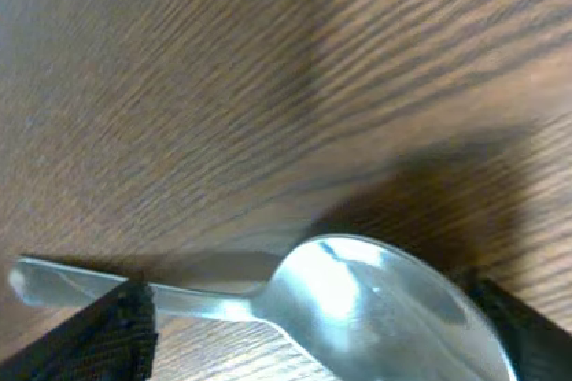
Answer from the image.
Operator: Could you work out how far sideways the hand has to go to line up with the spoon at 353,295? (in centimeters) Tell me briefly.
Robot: My estimate is 1.1 cm to the right.
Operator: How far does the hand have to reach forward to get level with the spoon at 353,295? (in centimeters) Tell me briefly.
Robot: About 0.8 cm, forward only.
